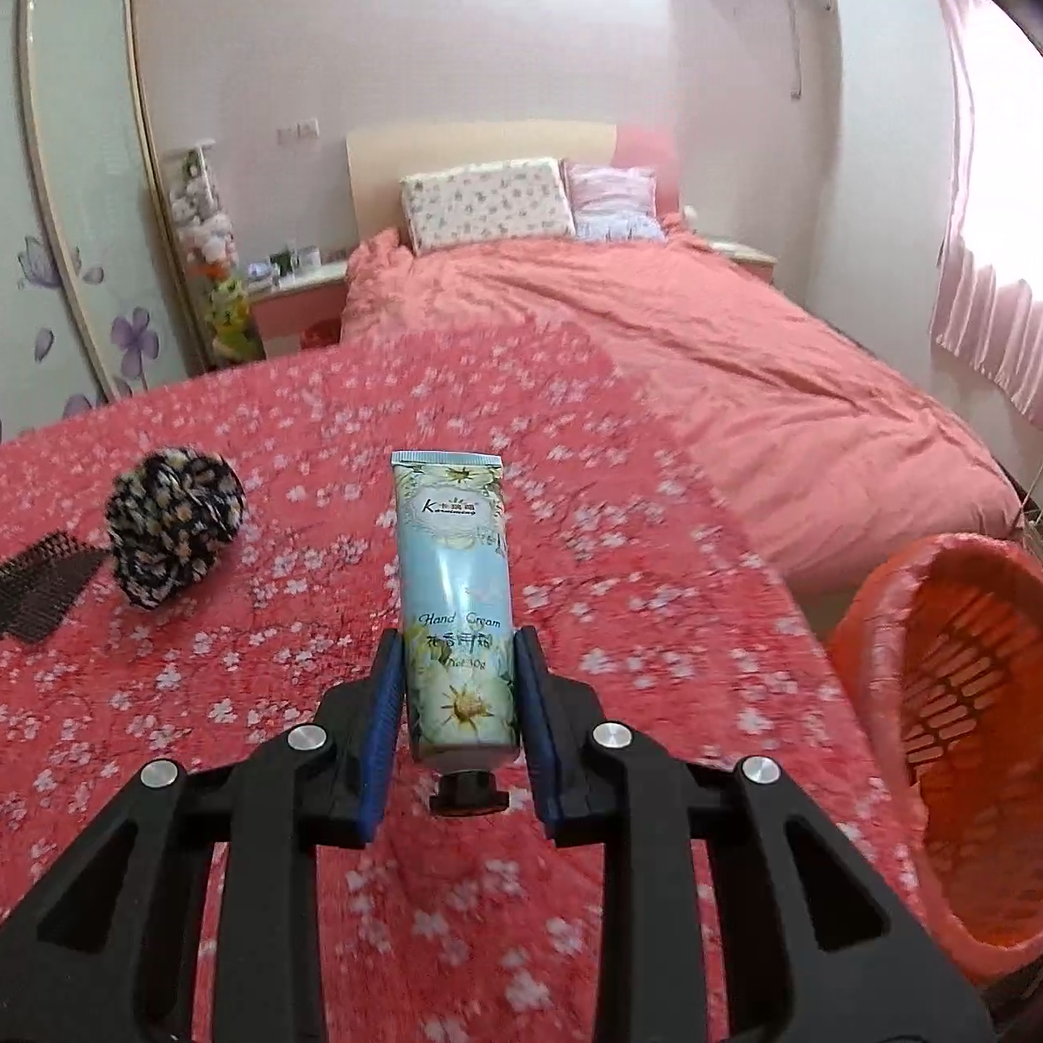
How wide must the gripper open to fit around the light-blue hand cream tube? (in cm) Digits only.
2.4
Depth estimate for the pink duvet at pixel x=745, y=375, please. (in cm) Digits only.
86.5
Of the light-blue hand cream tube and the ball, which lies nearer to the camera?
light-blue hand cream tube
